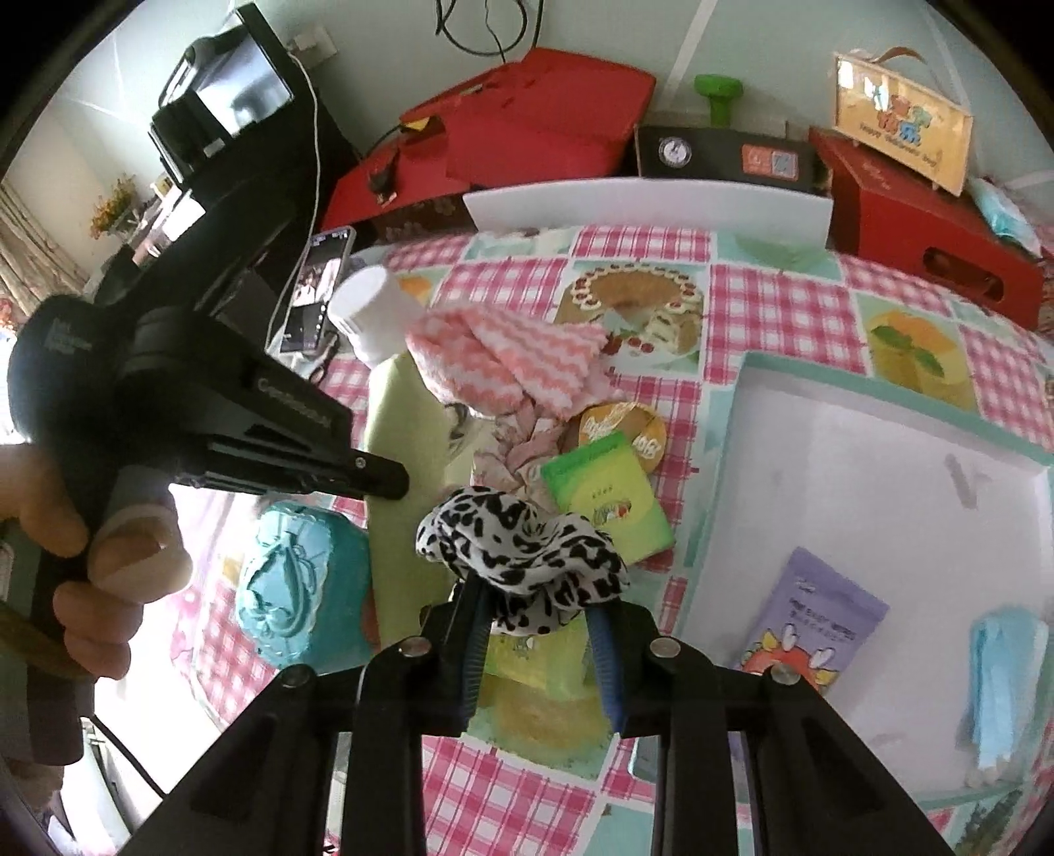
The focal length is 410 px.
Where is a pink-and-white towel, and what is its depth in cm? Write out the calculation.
Position in the image: (485, 357)
Opposite edges: (408, 348), (597, 379)
Apparent size = sqrt((597 - 408)^2 + (379 - 348)^2) = 192 px
True size: about 12.1 cm
Distance from the camera = focal length * true size / apparent size = 410 * 12.1 / 192 = 25.8 cm
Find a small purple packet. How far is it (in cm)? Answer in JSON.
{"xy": [814, 622], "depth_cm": 14.5}
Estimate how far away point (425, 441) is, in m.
0.215
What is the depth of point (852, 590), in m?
0.143
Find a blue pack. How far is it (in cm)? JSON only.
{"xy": [305, 571], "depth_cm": 15.9}
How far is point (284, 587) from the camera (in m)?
0.158
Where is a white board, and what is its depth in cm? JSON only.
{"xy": [759, 212], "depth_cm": 28.9}
